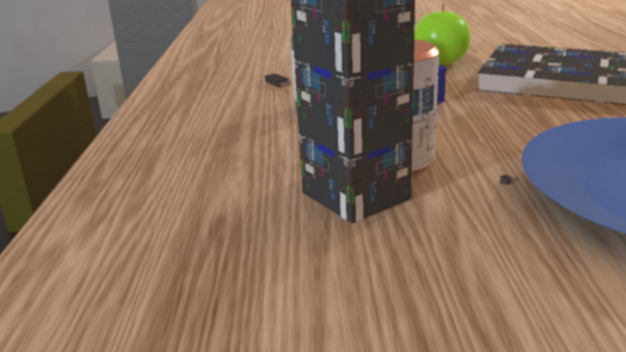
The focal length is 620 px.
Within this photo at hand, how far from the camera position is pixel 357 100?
0.441 metres

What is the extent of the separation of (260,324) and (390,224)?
0.144 metres

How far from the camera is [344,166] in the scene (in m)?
0.465

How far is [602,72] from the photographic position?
74.0 cm

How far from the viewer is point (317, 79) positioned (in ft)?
1.516

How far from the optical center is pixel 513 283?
0.397m

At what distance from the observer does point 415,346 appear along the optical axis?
350 mm

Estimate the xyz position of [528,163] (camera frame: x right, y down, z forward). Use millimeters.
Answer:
(182, -10, 509)

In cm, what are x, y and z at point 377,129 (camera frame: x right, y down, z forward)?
(4.9, -3.5, 46.1)

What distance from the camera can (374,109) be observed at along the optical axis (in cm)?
45.3

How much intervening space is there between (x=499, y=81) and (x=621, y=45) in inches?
13.38

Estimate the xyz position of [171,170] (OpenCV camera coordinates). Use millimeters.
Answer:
(-131, -5, 588)

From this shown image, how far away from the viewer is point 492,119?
0.671 m

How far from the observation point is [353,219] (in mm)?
478

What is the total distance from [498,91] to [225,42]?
501 mm
